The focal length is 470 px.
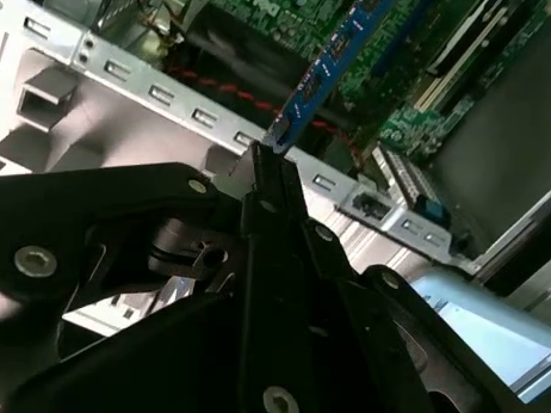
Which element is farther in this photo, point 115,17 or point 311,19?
point 311,19

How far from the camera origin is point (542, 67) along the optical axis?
13.23 inches

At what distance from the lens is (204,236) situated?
11.3 cm

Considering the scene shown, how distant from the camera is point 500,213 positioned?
0.302m

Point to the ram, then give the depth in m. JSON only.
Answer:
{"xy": [335, 45], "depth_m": 0.169}

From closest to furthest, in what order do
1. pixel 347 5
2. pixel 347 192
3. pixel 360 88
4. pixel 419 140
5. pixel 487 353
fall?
1. pixel 347 192
2. pixel 347 5
3. pixel 360 88
4. pixel 419 140
5. pixel 487 353

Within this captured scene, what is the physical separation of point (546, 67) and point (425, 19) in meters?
0.088

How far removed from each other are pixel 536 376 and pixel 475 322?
129 millimetres

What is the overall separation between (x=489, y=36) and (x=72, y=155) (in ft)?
1.100

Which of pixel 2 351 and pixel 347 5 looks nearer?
pixel 2 351

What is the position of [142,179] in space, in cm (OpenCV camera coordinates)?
(-3.0, -0.6, 10.5)

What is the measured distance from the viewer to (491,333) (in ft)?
1.635

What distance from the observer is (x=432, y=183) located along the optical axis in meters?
0.375

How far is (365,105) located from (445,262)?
0.135 m

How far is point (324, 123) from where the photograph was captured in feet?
0.774

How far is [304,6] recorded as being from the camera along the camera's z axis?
1.115 feet

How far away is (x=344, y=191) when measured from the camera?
0.781 feet

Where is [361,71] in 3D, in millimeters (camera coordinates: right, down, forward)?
(65, -103, 365)
